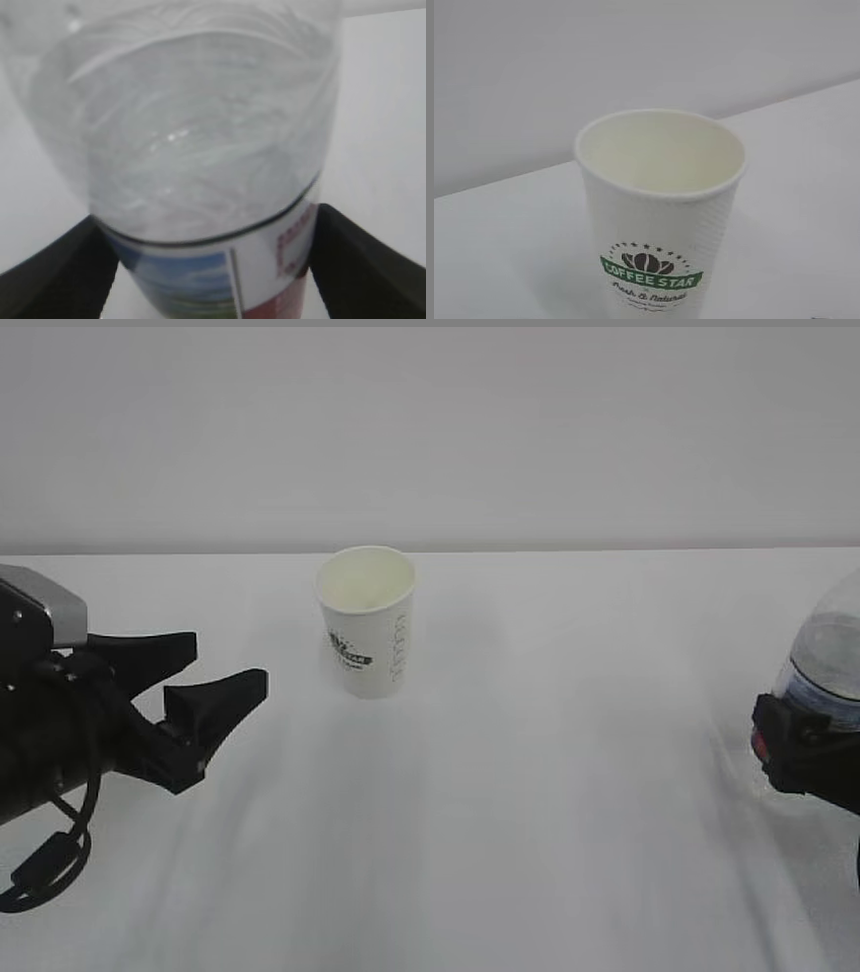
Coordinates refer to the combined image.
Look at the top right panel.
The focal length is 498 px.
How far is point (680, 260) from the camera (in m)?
0.241
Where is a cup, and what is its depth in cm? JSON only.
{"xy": [660, 224], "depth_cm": 22.0}
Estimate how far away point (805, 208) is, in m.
0.421
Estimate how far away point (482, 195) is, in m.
0.415
